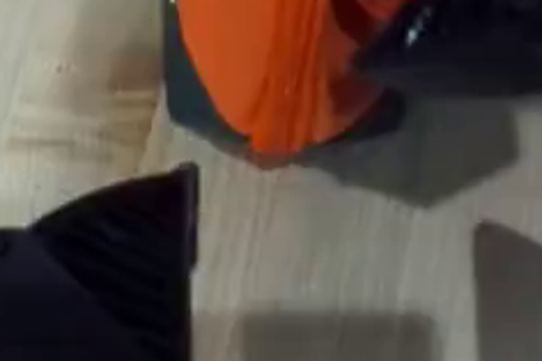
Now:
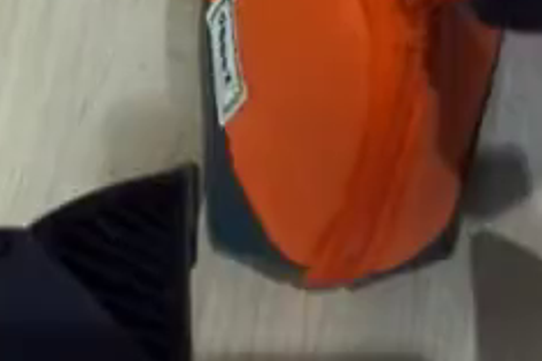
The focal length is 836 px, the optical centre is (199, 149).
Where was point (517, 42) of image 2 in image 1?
out of view
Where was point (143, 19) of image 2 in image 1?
out of view
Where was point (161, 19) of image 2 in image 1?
out of view
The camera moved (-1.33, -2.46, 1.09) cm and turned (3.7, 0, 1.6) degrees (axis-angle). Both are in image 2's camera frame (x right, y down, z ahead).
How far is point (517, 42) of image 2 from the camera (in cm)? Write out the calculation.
In image 1: out of view, so can't triangulate
Depth ~ 30.0 cm
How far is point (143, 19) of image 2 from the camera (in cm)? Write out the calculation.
In image 1: out of view, so can't triangulate
Depth ~ 30.1 cm
